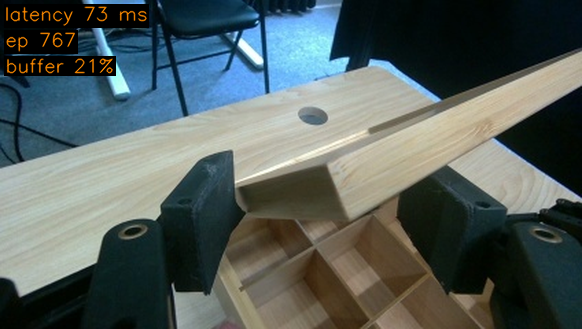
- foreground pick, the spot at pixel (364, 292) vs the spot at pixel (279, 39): the spot at pixel (364, 292)
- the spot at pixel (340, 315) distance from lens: 0.26 metres
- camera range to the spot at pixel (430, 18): 1.20 metres
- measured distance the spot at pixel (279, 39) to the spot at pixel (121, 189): 1.86 metres
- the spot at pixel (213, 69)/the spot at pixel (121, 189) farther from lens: the spot at pixel (213, 69)
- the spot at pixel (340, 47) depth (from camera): 1.45 metres
